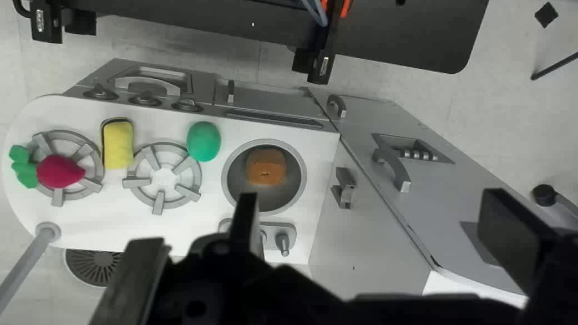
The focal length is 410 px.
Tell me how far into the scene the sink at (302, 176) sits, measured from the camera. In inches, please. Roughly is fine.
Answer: The sink at (302, 176) sits about 30 in away.
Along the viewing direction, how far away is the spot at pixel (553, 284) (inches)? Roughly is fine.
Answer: That's 4 in.
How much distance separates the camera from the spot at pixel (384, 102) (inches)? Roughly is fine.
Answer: Estimated at 44 in.
